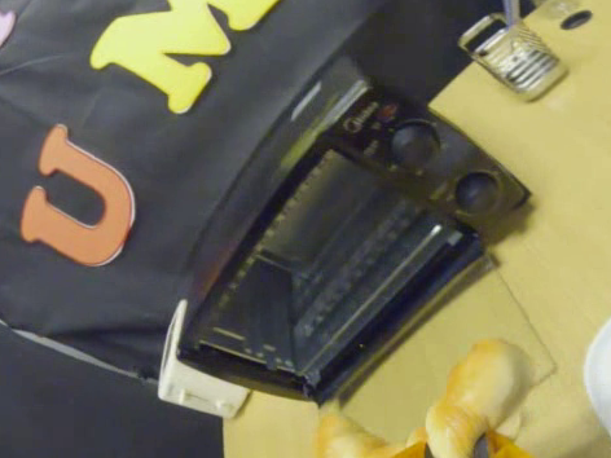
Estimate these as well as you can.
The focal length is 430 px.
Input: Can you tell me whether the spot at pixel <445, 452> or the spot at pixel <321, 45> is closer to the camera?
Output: the spot at pixel <445, 452>
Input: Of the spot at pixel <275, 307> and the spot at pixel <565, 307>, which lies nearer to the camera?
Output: the spot at pixel <565, 307>
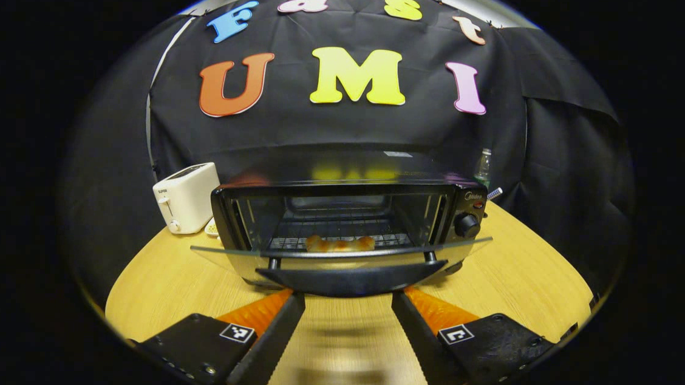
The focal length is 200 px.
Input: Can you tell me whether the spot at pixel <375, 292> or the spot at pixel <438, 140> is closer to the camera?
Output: the spot at pixel <375, 292>
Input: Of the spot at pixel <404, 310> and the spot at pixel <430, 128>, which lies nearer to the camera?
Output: the spot at pixel <404, 310>
